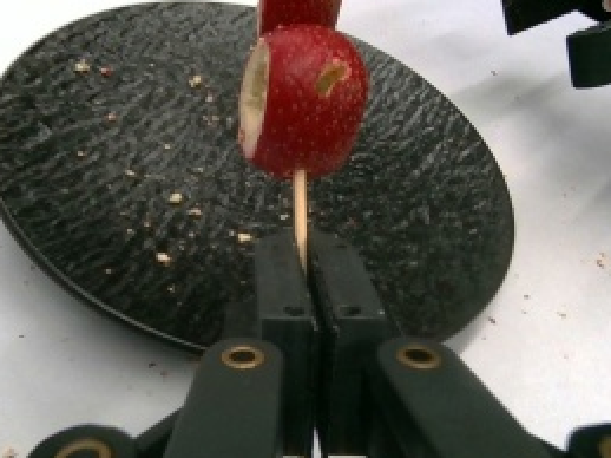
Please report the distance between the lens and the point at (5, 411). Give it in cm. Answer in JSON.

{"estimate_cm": 13.0}

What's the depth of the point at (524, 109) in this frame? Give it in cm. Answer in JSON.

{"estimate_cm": 33.0}

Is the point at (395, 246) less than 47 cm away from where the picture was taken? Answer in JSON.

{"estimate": true}

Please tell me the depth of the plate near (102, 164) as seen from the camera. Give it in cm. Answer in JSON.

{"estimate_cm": 18.4}

